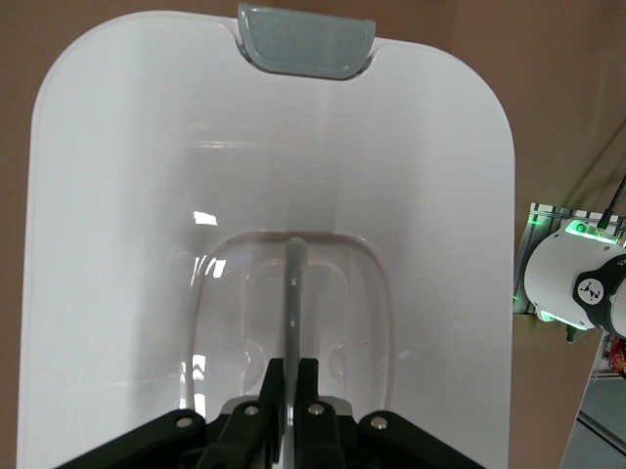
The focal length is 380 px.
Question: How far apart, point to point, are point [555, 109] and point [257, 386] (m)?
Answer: 0.584 m

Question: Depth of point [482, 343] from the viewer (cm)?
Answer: 20.1 cm

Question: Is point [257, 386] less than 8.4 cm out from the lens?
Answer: no

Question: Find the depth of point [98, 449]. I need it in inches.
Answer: 3.8 in

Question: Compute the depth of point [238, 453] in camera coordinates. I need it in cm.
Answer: 9.0 cm

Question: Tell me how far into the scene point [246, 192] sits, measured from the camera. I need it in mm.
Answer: 189 mm

